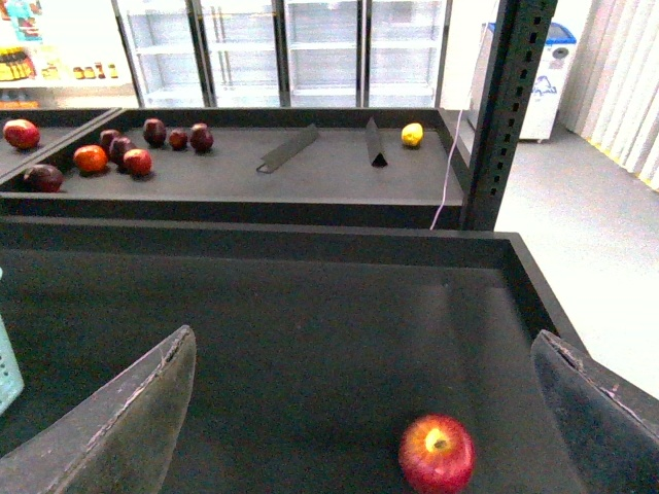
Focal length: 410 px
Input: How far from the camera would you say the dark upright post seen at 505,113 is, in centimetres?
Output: 65.4
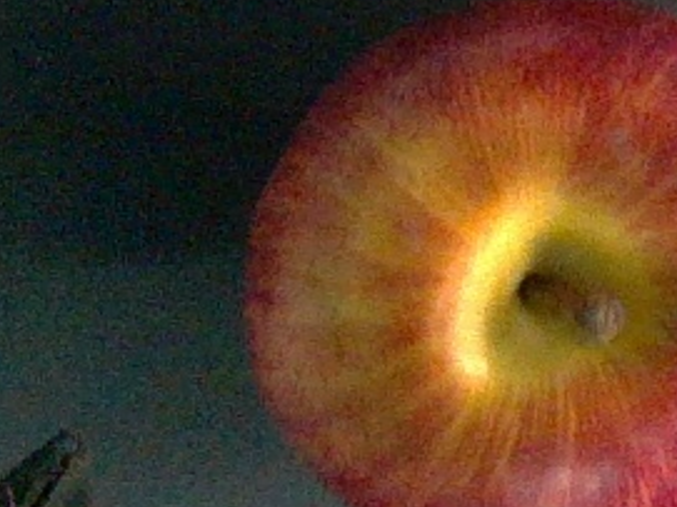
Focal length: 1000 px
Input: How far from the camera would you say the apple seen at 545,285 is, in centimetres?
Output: 11.2
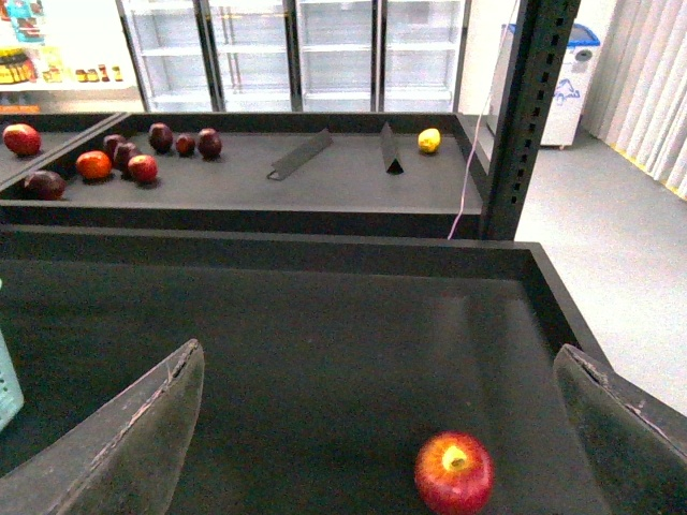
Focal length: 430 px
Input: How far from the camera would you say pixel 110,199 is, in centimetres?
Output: 109.2
